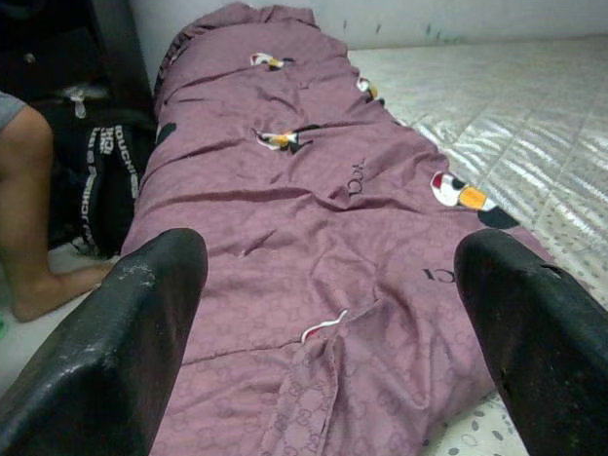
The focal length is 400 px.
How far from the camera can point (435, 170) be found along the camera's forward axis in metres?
0.584

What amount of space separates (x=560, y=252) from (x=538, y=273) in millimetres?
478

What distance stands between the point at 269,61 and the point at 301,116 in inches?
13.90

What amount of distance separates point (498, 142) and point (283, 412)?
0.655 metres

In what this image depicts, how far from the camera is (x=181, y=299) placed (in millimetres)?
87

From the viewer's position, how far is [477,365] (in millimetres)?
284

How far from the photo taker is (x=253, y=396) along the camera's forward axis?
299 millimetres

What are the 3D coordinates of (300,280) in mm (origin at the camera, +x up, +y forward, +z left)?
(-53, 405, 4)

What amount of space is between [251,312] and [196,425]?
0.371 feet

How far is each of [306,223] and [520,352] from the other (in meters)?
0.405

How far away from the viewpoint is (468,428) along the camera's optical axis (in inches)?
11.89

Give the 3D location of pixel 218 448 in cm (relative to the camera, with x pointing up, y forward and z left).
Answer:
(-14.9, 26.7, 5.8)

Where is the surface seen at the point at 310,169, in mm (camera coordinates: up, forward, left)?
(88, 593, -9)

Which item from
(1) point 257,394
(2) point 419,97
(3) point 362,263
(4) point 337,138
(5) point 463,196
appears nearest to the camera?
(1) point 257,394

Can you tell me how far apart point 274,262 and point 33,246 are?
2.144 feet

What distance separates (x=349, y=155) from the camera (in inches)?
24.02

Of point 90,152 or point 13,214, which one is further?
point 90,152

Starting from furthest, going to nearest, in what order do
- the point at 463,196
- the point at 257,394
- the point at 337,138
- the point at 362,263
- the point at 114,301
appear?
the point at 337,138
the point at 463,196
the point at 362,263
the point at 257,394
the point at 114,301

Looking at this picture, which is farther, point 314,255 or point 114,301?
point 314,255

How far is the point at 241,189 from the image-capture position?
54.4 cm

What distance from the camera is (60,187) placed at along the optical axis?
0.969 m

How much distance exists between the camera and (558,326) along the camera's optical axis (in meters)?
0.063

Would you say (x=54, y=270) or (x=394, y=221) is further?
(x=54, y=270)
